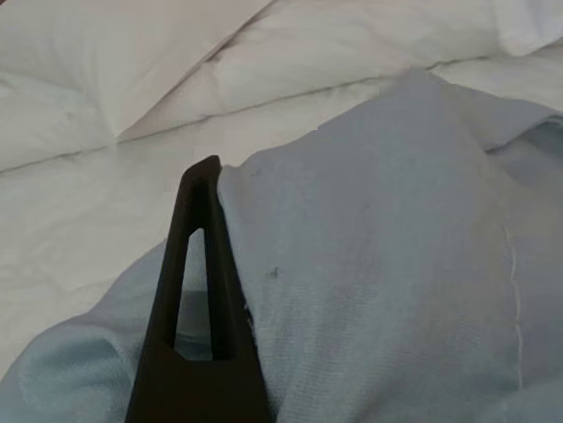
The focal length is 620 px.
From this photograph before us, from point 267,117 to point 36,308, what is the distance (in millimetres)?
513

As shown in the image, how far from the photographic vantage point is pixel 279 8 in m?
1.162

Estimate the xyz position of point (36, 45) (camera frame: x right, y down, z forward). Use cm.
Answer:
(-51.7, -34.9, 123.7)

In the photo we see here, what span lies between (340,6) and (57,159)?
0.635 m

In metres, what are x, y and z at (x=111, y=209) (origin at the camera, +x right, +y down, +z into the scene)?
(-0.306, -0.003, 1.074)

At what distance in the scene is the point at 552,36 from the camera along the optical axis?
87.9 centimetres

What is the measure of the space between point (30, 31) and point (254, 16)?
1.618 feet

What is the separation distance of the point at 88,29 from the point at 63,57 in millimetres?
83

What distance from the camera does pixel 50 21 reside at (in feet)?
4.006

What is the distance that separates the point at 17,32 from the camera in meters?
1.285

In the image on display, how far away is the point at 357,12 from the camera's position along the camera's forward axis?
105.1 centimetres

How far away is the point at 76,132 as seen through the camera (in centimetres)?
118.7

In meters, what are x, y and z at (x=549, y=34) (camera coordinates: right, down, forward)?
(0.358, -0.241, 0.890)

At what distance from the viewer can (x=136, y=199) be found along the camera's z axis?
42.11 inches

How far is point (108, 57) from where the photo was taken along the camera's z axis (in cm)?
107.4

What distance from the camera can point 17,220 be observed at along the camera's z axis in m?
1.137
